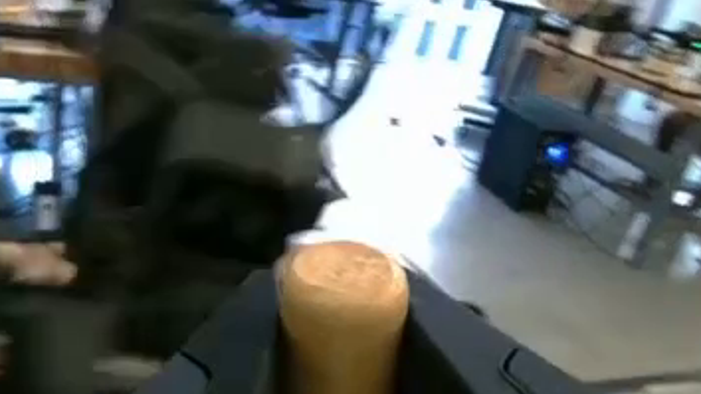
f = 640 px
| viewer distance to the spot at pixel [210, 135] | 0.2 meters |
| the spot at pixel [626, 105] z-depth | 3.7 meters |
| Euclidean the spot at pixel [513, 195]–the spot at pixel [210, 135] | 3.5 meters |
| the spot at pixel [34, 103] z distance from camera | 2.8 meters |
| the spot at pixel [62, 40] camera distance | 1.5 meters |
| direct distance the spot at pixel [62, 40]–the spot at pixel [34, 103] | 1.5 meters |
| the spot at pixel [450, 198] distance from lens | 3.6 meters |
